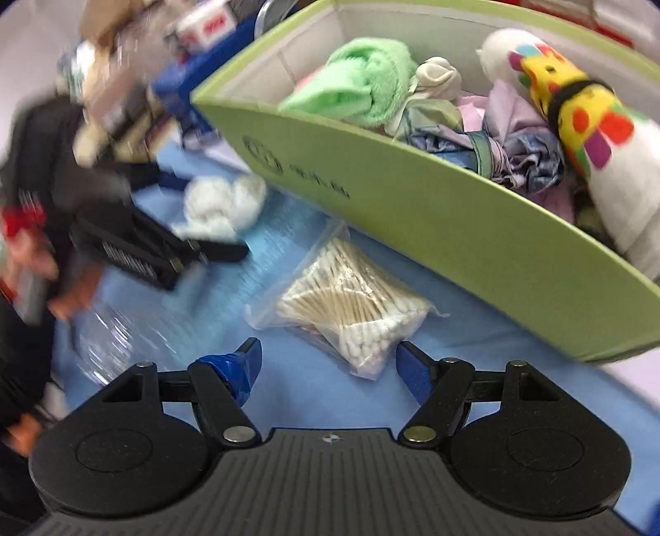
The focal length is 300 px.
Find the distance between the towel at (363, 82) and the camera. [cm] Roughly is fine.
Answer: 16 centimetres.
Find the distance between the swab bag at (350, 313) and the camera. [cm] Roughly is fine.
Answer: 15 centimetres.
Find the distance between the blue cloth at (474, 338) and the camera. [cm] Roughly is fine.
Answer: 15 centimetres.
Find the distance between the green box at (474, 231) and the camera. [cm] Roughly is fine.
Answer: 11 centimetres.
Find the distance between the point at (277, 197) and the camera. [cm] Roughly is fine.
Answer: 24 centimetres.
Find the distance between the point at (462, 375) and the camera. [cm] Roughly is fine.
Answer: 8 centimetres.
